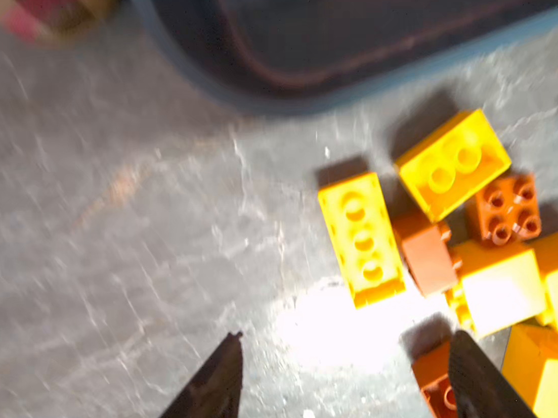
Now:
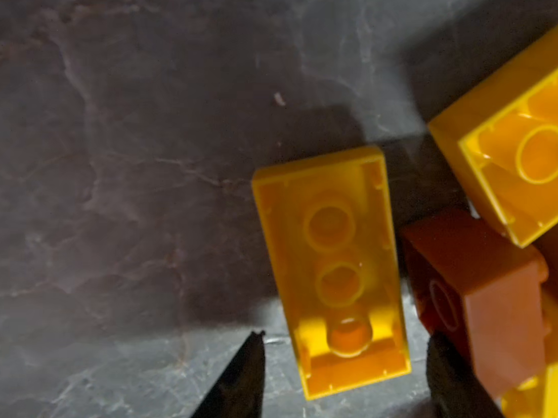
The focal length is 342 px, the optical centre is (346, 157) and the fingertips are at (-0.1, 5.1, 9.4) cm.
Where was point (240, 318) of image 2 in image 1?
[312, 269]
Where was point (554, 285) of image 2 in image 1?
[477, 239]
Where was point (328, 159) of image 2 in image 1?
[352, 179]
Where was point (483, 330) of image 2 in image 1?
[415, 260]
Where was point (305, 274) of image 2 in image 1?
[346, 239]
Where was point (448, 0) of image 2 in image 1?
[404, 104]
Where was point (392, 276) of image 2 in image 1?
[390, 238]
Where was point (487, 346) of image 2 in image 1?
[419, 267]
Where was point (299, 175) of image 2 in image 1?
[338, 188]
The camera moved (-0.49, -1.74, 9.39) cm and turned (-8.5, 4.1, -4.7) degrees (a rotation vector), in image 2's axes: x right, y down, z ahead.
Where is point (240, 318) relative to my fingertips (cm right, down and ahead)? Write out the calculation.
In image 1: (312, 269)
Lens distortion: small
With the camera's turn undone = (312, 269) rotated by (8.5, -4.1, 4.7) degrees = (282, 212)
Parallax in y = 212 − 318 = -106 px
Pixels from centre = 212 − 157 = 55 px
Depth = (focal length × move down − pixels from centre × move ahead) ÷ parallax = (342 × (-1.74) − 55 × 9.39) ÷ (-106) = (-595.08 − 516.45) ÷ (-106) = -1111.53 ÷ (-106) = 10.5 cm
Right of the camera ≈ -3.3 cm
Down from the camera ≈ 4.6 cm
Offset = (right, down, depth) − fingertips = (-3.3, 4.6, 10.5) − (-0.1, 5.1, 9.4) = (-3.2, -0.5, 1.1) cm
Between the fingers? maybe
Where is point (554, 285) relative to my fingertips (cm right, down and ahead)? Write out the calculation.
In image 1: (477, 239)
Lens distortion: small
With the camera's turn undone = (477, 239) rotated by (8.5, -4.1, 4.7) degrees = (442, 194)
Parallax in x = 442 − 554 = -112 px
Pixels from centre = 442 − 346 = 96 px
Depth = (focal length × move right − pixels from centre × move ahead) ÷ parallax = (342 × (-0.49) − 96 × 9.39) ÷ (-112) = (-167.58 − 901.44) ÷ (-112) = -1069.02 ÷ (-112) = 9.5 cm
Right of the camera ≈ 5.8 cm
Down from the camera ≈ 3.4 cm
Offset = (right, down, depth) − fingertips = (5.8, 3.4, 9.5) − (-0.1, 5.1, 9.4) = (5.9, -1.7, 0.1) cm
Between the fingers? no
